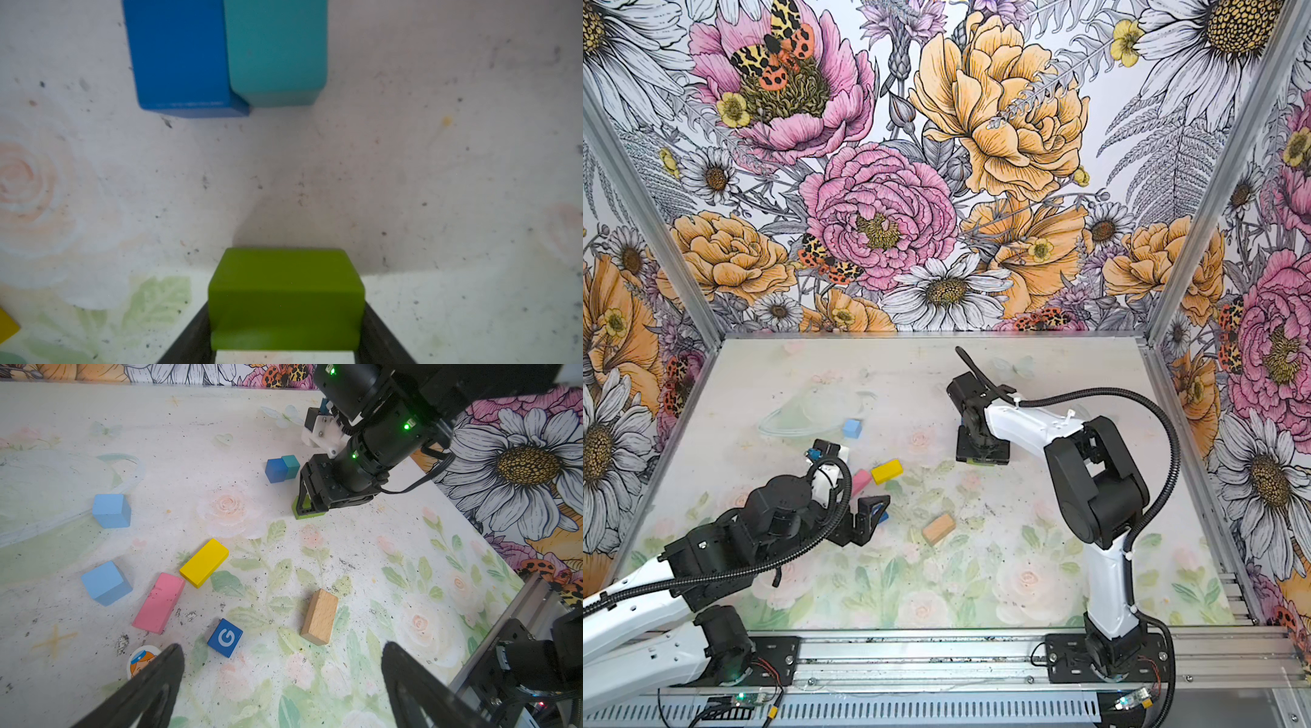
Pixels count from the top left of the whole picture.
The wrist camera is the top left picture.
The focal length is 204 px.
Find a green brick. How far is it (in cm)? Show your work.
Location: (285, 281)
Edge pixels: (208, 299), (365, 299)
Span in pixels = 365 − 208 = 157 px
Actual span ≈ 5.9 cm
Distance from the camera = focal length × actual span / span in pixels = 204 × 5.9 / 157 = 7.7 cm
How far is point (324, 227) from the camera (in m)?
0.104
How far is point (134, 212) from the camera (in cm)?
10.6
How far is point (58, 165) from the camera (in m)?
0.101
